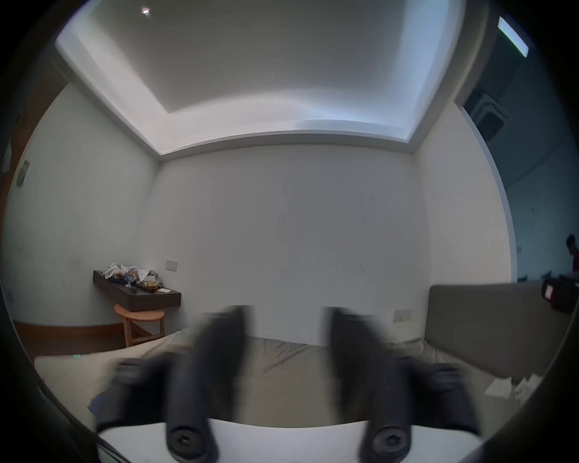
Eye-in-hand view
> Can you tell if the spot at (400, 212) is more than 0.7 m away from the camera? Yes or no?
yes
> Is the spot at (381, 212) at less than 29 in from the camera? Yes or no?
no
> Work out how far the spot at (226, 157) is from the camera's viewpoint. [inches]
66.9 in
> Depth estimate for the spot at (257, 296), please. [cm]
130.5 cm
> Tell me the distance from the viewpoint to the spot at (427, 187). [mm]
1253 mm
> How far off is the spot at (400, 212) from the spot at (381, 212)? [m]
0.192 m
